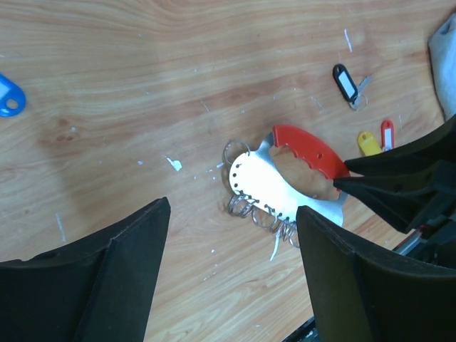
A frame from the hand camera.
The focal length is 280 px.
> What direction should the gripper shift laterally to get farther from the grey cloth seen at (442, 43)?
Left.
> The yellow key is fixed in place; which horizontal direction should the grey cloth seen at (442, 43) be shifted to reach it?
Left.
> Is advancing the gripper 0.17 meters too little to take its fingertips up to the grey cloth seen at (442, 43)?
Yes.
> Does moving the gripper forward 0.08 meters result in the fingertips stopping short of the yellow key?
Yes.
